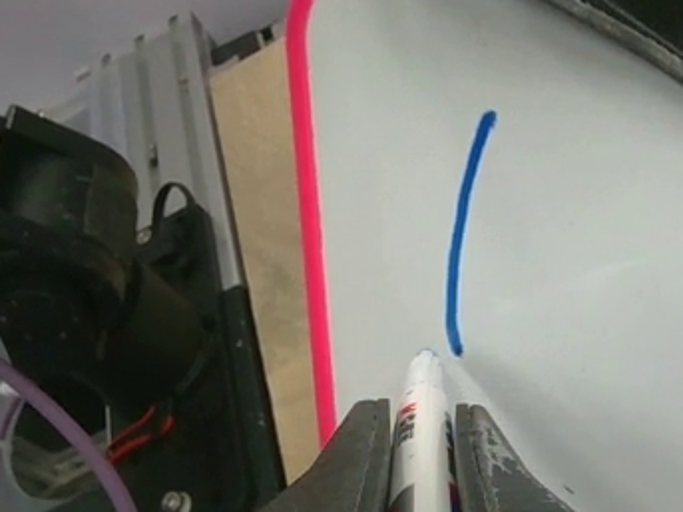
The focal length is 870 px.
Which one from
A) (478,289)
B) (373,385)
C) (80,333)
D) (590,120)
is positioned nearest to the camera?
(590,120)

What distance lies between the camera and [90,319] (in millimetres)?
358

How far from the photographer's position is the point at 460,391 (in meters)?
0.189

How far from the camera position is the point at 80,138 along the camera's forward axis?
0.369 m

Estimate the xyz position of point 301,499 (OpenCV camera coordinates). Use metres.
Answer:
(-0.004, 0.027, 0.098)

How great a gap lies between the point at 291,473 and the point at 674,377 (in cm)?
26.1

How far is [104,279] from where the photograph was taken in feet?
1.142

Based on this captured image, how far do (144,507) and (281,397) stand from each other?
79 millimetres

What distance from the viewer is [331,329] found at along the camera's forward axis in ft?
0.675

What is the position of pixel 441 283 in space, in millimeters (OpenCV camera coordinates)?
(22, 6, 186)

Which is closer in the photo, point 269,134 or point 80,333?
point 80,333

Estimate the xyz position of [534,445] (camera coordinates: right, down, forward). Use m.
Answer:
(0.042, 0.041, 0.182)

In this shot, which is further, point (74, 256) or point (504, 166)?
point (74, 256)

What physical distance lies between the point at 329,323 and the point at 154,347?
213 mm

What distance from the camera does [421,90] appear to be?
7.02 inches

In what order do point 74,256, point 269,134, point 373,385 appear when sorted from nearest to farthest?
point 373,385 → point 74,256 → point 269,134

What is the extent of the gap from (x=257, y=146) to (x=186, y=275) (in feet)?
0.349

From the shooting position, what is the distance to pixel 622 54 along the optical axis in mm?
152

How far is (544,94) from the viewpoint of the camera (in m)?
0.163

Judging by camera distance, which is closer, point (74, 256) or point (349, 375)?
point (349, 375)

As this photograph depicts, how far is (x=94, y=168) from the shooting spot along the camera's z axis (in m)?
0.364

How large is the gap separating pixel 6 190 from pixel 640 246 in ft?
0.851

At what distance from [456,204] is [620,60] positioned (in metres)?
0.045
